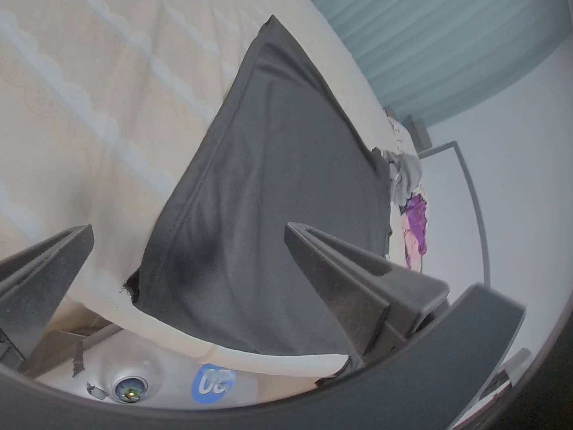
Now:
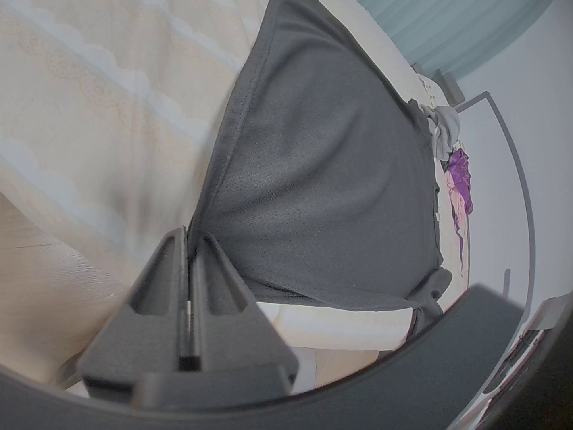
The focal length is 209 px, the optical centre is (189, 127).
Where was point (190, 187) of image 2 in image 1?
[145, 232]
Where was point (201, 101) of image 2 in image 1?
[166, 151]
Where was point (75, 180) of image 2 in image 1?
[42, 216]
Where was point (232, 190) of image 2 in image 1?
[182, 237]
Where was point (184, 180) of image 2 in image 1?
[139, 225]
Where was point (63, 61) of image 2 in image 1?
[40, 97]
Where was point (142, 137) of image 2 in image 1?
[106, 183]
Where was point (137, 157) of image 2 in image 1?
[100, 201]
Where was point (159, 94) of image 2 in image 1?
[127, 141]
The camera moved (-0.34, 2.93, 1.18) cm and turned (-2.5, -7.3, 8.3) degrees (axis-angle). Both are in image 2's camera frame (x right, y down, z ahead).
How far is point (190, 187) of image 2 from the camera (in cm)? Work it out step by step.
In image 1: (145, 232)
Lens distortion: too large to triangulate
Estimated depth ≈ 11.6 cm
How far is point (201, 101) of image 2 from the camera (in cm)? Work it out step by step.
In image 1: (166, 151)
Lens distortion: small
With the camera's turn undone = (166, 151) rotated by (2.5, 7.3, -8.3) degrees = (196, 143)
Disparity in y = 143 - 101 = 42 px
Pixels from centre = 143 - 127 = 16 px
Depth = (focal length × move down - pixels from centre × move ahead) / disparity = (209 × 2.93 - 16 × 1.18) / 42 = (612.37 - 18.88) / 42 = 593.49 / 42 = 14.1 cm
